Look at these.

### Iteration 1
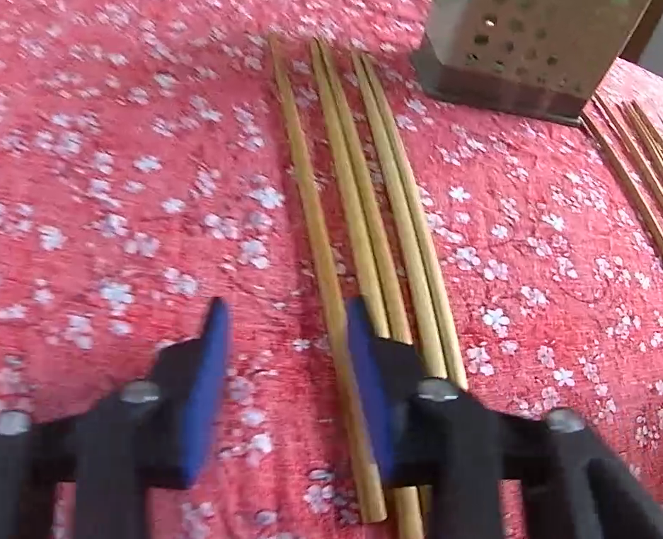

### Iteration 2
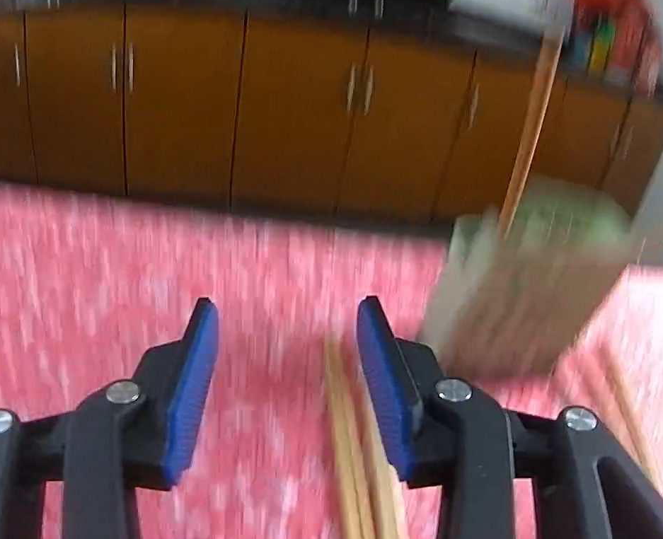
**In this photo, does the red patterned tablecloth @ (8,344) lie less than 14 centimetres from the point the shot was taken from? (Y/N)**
N

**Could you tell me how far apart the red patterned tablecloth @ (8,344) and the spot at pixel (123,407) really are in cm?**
27 centimetres

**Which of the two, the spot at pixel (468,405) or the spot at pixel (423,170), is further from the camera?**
the spot at pixel (423,170)

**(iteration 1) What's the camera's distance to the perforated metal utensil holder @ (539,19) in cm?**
20 centimetres

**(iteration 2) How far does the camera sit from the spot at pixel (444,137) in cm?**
144 centimetres

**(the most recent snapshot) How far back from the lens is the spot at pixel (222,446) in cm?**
25 centimetres

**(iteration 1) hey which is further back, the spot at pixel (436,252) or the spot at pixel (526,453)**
the spot at pixel (436,252)

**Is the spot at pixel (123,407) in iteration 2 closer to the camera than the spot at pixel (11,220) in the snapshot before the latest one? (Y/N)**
Y

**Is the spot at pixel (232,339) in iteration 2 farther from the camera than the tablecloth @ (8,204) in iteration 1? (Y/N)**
Y

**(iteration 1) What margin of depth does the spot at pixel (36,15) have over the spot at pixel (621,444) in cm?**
8 centimetres

